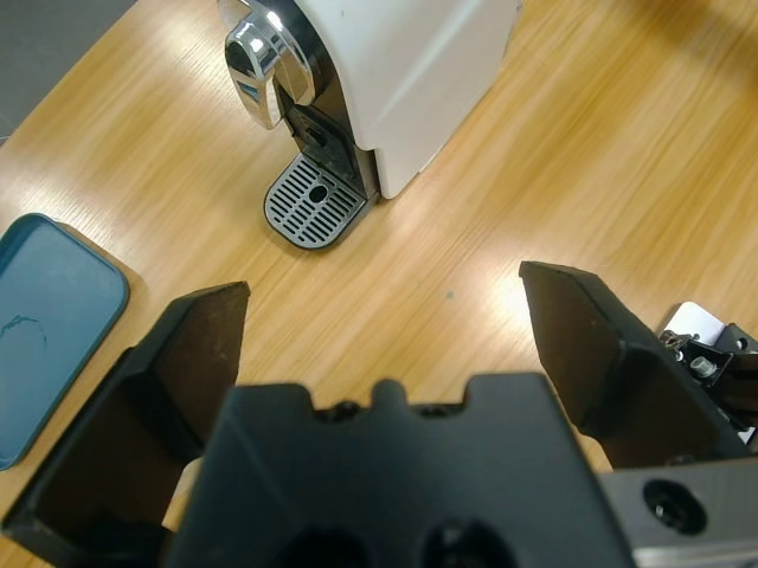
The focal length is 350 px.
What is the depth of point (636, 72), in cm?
36.0
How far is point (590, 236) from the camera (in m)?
0.338
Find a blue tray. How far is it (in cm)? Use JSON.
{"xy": [64, 295], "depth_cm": 36.1}
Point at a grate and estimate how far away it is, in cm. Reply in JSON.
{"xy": [312, 207], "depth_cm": 33.4}
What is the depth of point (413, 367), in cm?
33.1
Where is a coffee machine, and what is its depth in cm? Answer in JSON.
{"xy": [372, 82], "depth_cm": 19.7}
